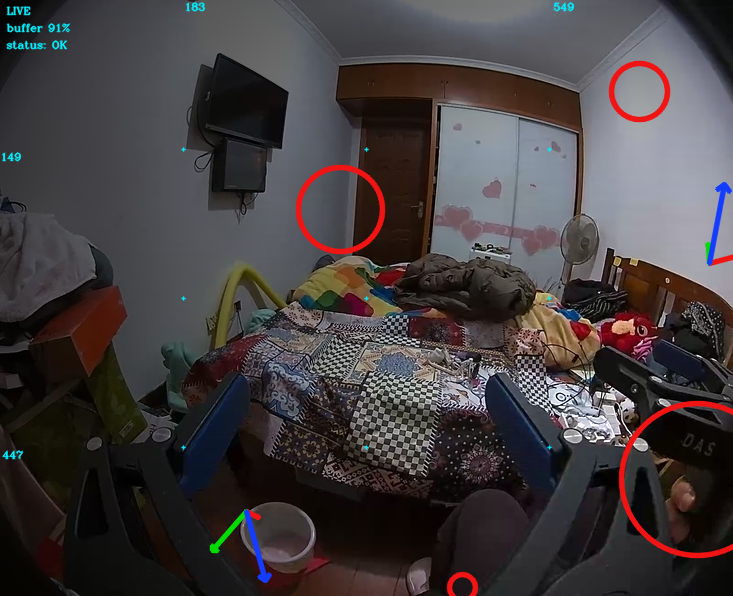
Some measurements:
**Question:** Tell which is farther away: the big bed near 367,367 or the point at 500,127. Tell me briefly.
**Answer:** The point at 500,127 is deeper.

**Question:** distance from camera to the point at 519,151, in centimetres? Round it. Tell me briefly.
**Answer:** About 214 centimeters.

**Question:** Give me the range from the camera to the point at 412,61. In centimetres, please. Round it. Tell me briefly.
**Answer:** Roughly 206 centimeters.

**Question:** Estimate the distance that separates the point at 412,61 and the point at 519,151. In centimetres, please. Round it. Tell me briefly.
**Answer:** The distance is about 139 centimeters.

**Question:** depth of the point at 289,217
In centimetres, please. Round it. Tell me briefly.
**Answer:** It's 209 centimeters away.

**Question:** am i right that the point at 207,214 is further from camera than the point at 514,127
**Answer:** No

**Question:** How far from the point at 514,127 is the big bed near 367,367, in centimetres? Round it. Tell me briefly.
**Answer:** I'd say 265 centimeters.

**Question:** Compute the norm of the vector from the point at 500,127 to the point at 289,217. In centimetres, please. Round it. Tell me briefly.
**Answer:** I get 212 centimeters.

